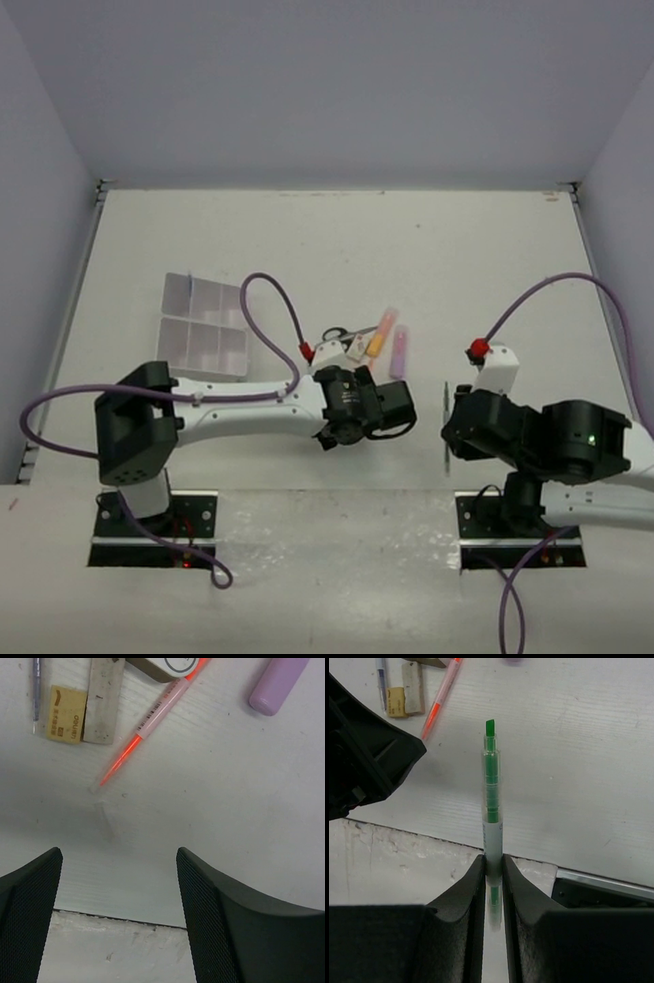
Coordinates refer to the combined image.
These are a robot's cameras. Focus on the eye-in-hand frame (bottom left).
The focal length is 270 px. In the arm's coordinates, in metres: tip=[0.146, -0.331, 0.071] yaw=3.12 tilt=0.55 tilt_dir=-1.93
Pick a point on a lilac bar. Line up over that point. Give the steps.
Lilac bar: pixel (280, 684)
Spot straight below the gripper: (100, 827)
Offset right in the picture ~ 0.126 m
Offset up in the picture ~ 0.106 m
Picture right, in the arm's axes = (cos(yaw), sin(yaw)) = (cos(3.12), sin(3.12)) = (-1.000, 0.022)
Picture up, in the arm's axes = (-sin(yaw), cos(yaw)) = (-0.022, -1.000)
Move = offset right * picture right + offset up * picture up = 0.126 * (-1.000, 0.022) + 0.106 * (-0.022, -1.000) = (-0.128, -0.103) m
New position = tip + move = (0.146, -0.331) + (-0.128, -0.103) = (0.018, -0.434) m
Distance to move = sqrt((-0.128)**2 + (-0.103)**2) = 0.164 m
Lined up already (within 0.02 m)? 0.164 >= 0.02, so no
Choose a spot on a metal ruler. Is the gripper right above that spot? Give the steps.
Metal ruler: pixel (103, 699)
Spot straight below the gripper: (100, 827)
Offset right in the picture ~ 0.002 m
Offset up in the picture ~ 0.092 m
Picture right, in the arm's axes = (cos(yaw), sin(yaw)) = (cos(3.12), sin(3.12)) = (-1.000, 0.022)
Picture up, in the arm's axes = (-sin(yaw), cos(yaw)) = (-0.022, -1.000)
Move = offset right * picture right + offset up * picture up = 0.002 * (-1.000, 0.022) + 0.092 * (-0.022, -1.000) = (-0.004, -0.092) m
New position = tip + move = (0.146, -0.331) + (-0.004, -0.092) = (0.142, -0.423) m
Distance to move = sqrt((-0.004)**2 + (-0.092)**2) = 0.092 m
Lined up (within 0.02 m)? 0.092 >= 0.02, so no
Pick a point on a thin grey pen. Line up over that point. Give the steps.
Thin grey pen: pixel (36, 686)
Spot straight below the gripper: (100, 827)
Offset right in the picture ~ -0.039 m
Offset up in the picture ~ 0.099 m
Picture right, in the arm's axes = (cos(yaw), sin(yaw)) = (cos(3.12), sin(3.12)) = (-1.000, 0.022)
Picture up, in the arm's axes = (-sin(yaw), cos(yaw)) = (-0.022, -1.000)
Move = offset right * picture right + offset up * picture up = -0.039 * (-1.000, 0.022) + 0.099 * (-0.022, -1.000) = (0.037, -0.100) m
New position = tip + move = (0.146, -0.331) + (0.037, -0.100) = (0.183, -0.431) m
Distance to move = sqrt(0.037**2 + (-0.100)**2) = 0.107 m
Lined up already (within 0.02 m)? 0.107 >= 0.02, so no
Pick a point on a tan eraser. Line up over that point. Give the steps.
Tan eraser: pixel (66, 713)
Spot straight below the gripper: (100, 827)
Offset right in the picture ~ -0.022 m
Offset up in the picture ~ 0.083 m
Picture right, in the arm's axes = (cos(yaw), sin(yaw)) = (cos(3.12), sin(3.12)) = (-1.000, 0.022)
Picture up, in the arm's axes = (-sin(yaw), cos(yaw)) = (-0.022, -1.000)
Move = offset right * picture right + offset up * picture up = -0.022 * (-1.000, 0.022) + 0.083 * (-0.022, -1.000) = (0.020, -0.083) m
New position = tip + move = (0.146, -0.331) + (0.020, -0.083) = (0.166, -0.414) m
Distance to move = sqrt(0.020**2 + (-0.083)**2) = 0.085 m
Lined up already (within 0.02 m)? 0.085 >= 0.02, so no
